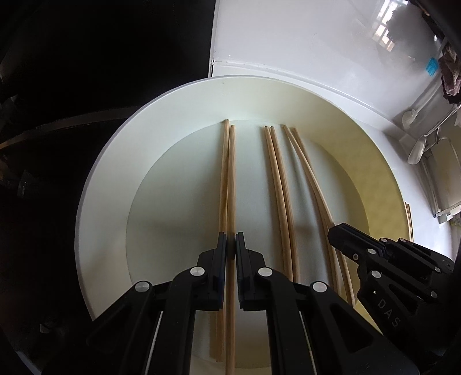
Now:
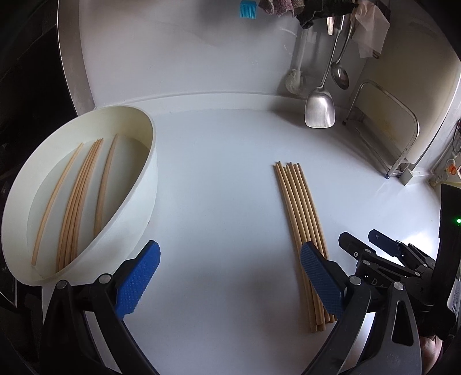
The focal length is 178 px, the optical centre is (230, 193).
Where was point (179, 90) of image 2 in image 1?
[331, 84]
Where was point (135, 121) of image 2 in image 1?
[344, 135]
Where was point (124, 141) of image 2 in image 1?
[312, 147]
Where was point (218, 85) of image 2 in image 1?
[362, 96]
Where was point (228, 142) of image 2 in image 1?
hidden
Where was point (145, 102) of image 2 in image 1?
[293, 81]
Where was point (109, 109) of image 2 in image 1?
[304, 93]
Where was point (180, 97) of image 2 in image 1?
[331, 92]
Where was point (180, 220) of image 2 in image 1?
hidden
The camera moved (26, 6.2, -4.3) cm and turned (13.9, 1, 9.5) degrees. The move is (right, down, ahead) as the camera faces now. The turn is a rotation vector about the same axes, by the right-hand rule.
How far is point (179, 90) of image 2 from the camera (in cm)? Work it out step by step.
Same point in image 1: (331, 84)
Lens distortion: too large to triangulate
Depth by eye ≈ 32.7 cm
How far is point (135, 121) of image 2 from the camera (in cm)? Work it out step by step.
Same point in image 1: (344, 135)
Lens distortion: too large to triangulate
Depth by eye ≈ 22.3 cm
